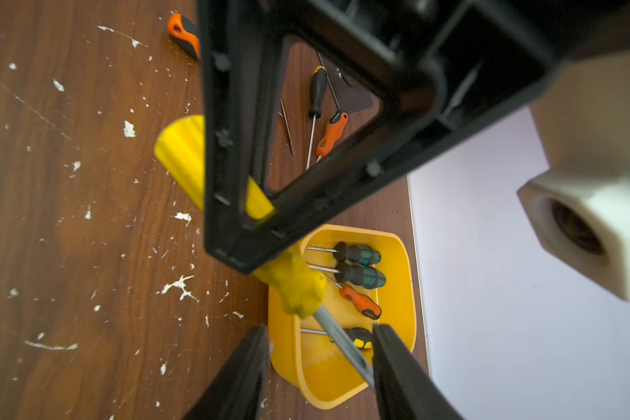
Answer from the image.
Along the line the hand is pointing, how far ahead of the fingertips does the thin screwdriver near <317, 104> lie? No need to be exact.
around 39 centimetres
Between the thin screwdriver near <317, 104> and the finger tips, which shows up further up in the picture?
the thin screwdriver near <317, 104>
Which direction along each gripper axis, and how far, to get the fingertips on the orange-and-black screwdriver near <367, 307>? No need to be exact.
right: 8 centimetres; down: 22 centimetres; forward: 21 centimetres
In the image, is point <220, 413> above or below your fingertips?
below
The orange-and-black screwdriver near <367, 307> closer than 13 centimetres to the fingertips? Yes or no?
no
